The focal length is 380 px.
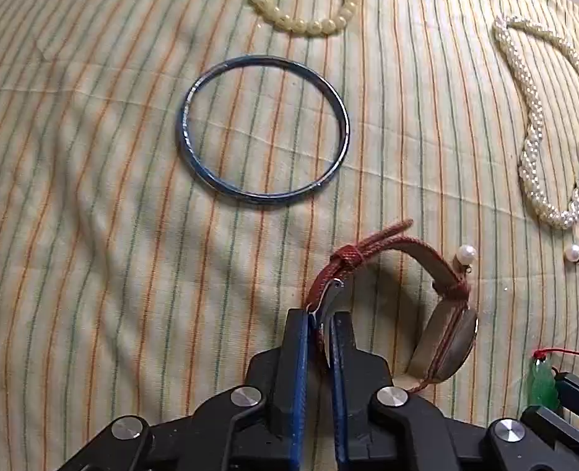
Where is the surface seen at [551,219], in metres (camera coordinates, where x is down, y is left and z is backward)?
(-0.007, -0.128, -0.156)

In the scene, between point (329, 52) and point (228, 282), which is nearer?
point (228, 282)

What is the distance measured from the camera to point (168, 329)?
0.125 meters

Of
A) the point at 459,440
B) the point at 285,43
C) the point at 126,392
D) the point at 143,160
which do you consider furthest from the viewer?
the point at 285,43

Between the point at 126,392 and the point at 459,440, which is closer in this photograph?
the point at 459,440

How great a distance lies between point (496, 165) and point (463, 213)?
0.035 m

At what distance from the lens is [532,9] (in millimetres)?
209

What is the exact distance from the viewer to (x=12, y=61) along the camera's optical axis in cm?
13.9

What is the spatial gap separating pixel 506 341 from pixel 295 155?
120 millimetres

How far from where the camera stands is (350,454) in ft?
0.214

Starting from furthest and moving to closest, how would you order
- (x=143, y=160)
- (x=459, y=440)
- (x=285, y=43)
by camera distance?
(x=285, y=43) > (x=143, y=160) > (x=459, y=440)

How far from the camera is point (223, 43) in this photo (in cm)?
15.8

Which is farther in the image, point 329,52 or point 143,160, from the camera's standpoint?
point 329,52

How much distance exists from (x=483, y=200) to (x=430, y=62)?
0.256 feet

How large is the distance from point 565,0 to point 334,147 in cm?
29.6

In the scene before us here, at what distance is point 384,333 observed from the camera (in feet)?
0.448

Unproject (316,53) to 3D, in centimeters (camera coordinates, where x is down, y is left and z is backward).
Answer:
(-8.5, -1.2, -16.5)

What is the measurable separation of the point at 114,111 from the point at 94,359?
3.83 inches

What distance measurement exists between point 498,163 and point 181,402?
0.172 m

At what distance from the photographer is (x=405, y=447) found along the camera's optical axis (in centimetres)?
6.4

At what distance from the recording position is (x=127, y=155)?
0.452 ft

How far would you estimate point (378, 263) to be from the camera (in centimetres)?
14.2

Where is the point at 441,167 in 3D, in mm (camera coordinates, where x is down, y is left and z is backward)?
(-30, -67, -158)
